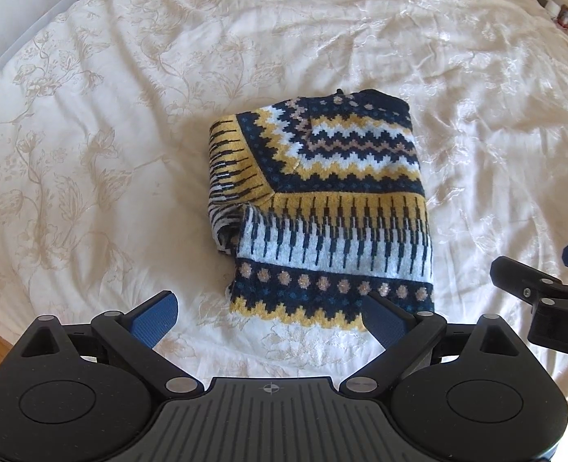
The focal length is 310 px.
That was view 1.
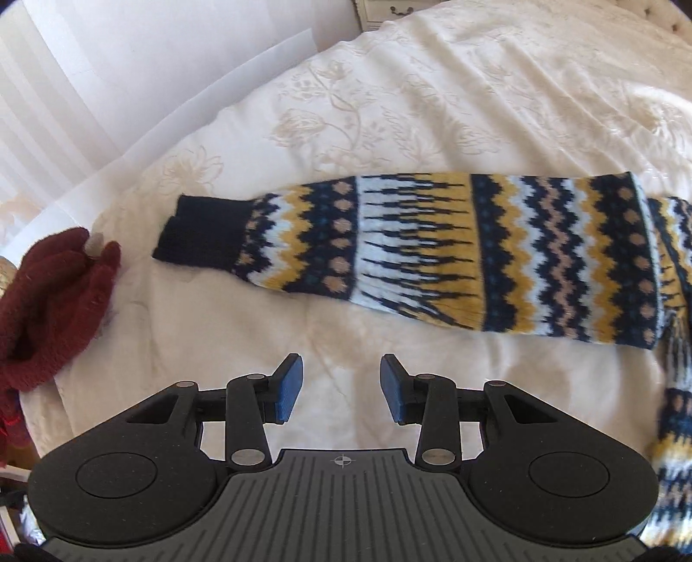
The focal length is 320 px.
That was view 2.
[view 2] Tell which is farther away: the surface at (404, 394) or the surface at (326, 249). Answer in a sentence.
Of the surface at (404, 394) and the surface at (326, 249), the more remote from the camera is the surface at (326, 249).
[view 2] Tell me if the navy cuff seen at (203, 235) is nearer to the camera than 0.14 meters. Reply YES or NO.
NO.
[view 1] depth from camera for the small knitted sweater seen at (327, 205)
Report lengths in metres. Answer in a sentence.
The small knitted sweater seen at (327, 205) appears at a camera distance of 0.279 meters.
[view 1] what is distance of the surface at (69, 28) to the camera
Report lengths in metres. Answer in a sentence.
The depth of the surface at (69, 28) is 0.398 meters.
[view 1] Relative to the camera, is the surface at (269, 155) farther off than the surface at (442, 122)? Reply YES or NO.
NO.
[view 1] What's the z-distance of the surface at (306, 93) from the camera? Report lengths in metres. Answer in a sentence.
Measured from the camera, the surface at (306, 93) is 0.377 meters away.
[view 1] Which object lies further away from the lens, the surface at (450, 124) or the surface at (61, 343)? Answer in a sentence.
Of the surface at (450, 124) and the surface at (61, 343), the one sitting further away is the surface at (450, 124).
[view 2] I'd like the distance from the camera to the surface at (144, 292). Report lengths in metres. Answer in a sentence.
Seen from the camera, the surface at (144, 292) lies at a depth of 0.197 meters.
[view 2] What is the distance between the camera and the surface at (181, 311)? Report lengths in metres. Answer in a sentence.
The depth at the surface at (181, 311) is 0.190 meters.
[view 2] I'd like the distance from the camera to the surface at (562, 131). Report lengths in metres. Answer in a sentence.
The distance from the camera to the surface at (562, 131) is 0.267 meters.
